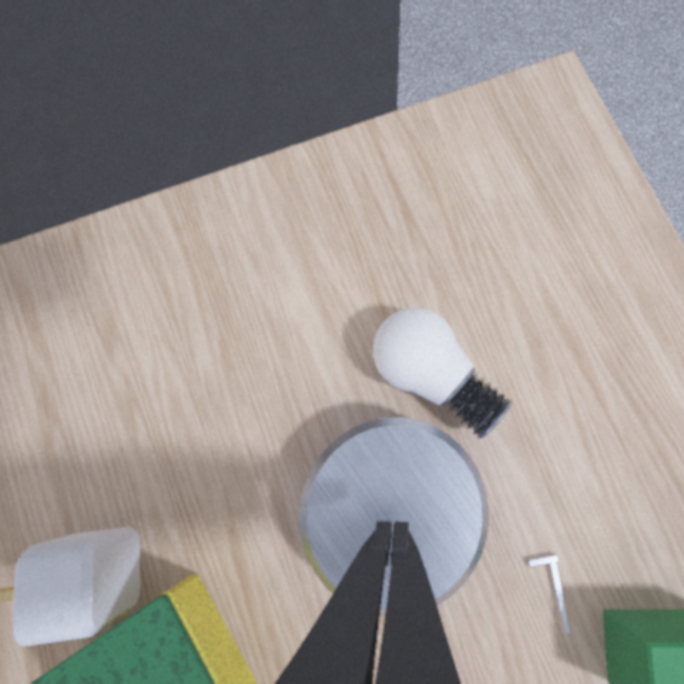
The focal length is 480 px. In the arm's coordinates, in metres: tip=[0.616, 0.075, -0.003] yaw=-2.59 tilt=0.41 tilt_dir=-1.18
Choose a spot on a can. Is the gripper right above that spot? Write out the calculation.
Can: pixel (395, 489)
Where the gripper would land: (391, 514)
Error right in the picture ≈ 0.001 m
Error up in the picture ≈ 0.010 m
Picture right, in the arm's axes = (cos(yaw), sin(yaw)) = (cos(-2.59), sin(-2.59)) = (-0.852, -0.524)
Picture up, in the arm's axes = (-sin(yaw), cos(yaw)) = (0.524, -0.852)
Move = error right × picture right + error up × picture up = 0.001 × (-0.852, -0.524) + 0.010 × (0.524, -0.852) = (0.004, -0.009) m
New position = tip + move = (0.616, 0.075) + (0.004, -0.009) = (0.620, 0.066) m
Length of the move = √(0.004² + (-0.009)²) = 0.010 m
Lined up (within 0.02 m)? 0.010 < 0.02, so yes
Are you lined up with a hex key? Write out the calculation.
Hex key: pixel (556, 586)
Where the gripper would land: (391, 514)
Error right in the picture ≈ 0.083 m
Error up in the picture ≈ -0.036 m
Picture right, in the arm's axes = (cos(yaw), sin(yaw)) = (cos(-2.59), sin(-2.59)) = (-0.852, -0.524)
Picture up, in the arm's axes = (-sin(yaw), cos(yaw)) = (0.524, -0.852)
Move = error right × picture right + error up × picture up = 0.083 × (-0.852, -0.524) + (-0.036) × (0.524, -0.852) = (-0.090, -0.013) m
New position = tip + move = (0.616, 0.075) + (-0.090, -0.013) = (0.526, 0.062) m
Length of the move = √((-0.090)² + (-0.013)²) = 0.091 m
Lined up (within 0.02 m)? 0.091 ≥ 0.02, so no
